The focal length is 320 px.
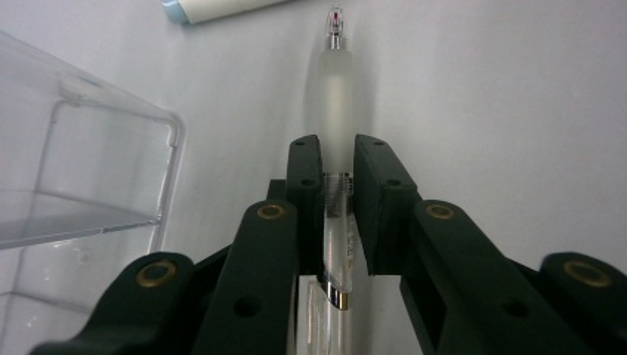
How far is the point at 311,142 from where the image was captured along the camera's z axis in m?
0.10

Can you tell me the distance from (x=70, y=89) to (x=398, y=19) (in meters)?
0.14

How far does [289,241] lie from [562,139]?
0.349 ft

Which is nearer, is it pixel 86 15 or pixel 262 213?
pixel 262 213

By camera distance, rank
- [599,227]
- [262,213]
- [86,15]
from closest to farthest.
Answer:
[262,213] < [599,227] < [86,15]

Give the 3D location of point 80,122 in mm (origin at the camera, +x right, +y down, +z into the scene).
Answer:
(-98, -24, 134)

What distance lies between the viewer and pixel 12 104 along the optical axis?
138mm

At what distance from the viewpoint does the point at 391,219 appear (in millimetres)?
77

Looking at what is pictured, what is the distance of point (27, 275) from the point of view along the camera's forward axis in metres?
0.14

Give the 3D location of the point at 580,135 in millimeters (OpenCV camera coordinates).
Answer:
(92, -15, 110)

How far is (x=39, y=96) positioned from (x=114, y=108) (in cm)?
3.6

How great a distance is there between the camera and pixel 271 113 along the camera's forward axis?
12.4cm

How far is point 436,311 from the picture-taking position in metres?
0.07

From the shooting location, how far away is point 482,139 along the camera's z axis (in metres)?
0.11

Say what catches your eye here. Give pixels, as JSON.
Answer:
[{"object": "clear frosted pen", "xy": [334, 111]}]

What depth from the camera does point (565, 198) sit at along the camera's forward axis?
0.362 ft

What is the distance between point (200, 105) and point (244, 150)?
0.03 meters

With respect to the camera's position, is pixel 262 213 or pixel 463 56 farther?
pixel 463 56
